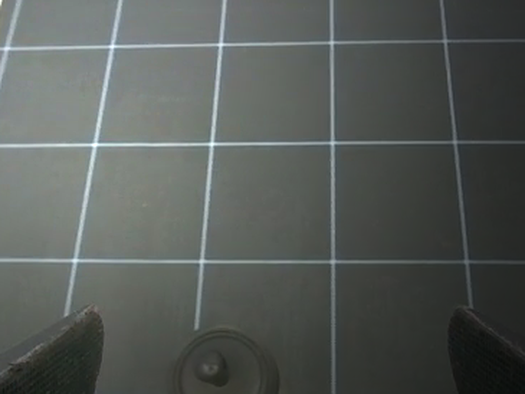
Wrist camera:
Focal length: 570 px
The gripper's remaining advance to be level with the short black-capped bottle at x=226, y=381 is 0.060 meters.
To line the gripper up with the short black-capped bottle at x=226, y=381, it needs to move 0.029 meters left.
